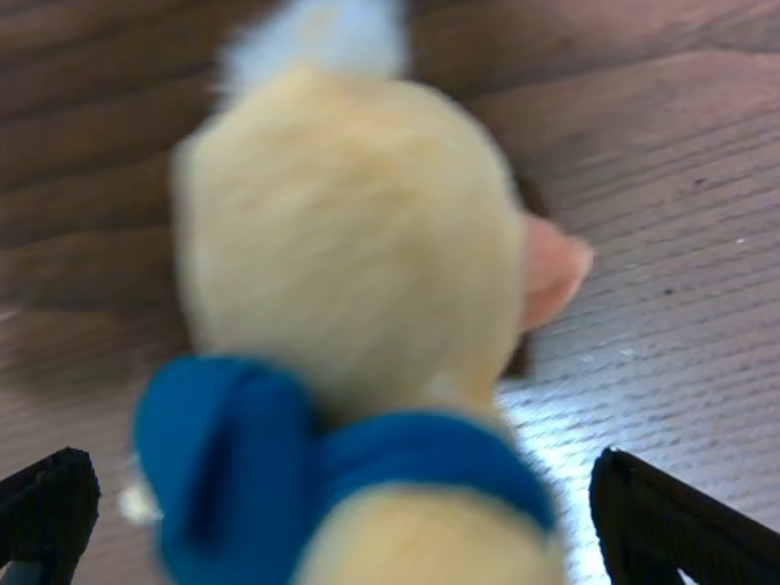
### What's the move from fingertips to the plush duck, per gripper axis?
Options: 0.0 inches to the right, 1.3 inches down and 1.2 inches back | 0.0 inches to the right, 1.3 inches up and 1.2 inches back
0.0 inches to the right, 1.3 inches up and 1.2 inches back

